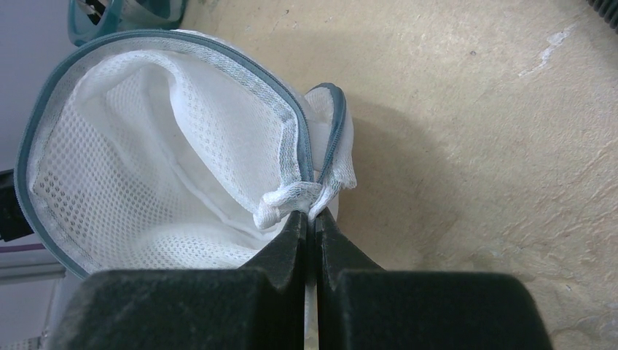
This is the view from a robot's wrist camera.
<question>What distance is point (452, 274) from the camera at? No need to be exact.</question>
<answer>Looks like 3 centimeters.</answer>
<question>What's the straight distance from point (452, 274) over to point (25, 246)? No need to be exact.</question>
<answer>Looks like 86 centimeters.</answer>
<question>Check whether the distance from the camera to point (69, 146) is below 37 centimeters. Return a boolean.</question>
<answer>true</answer>
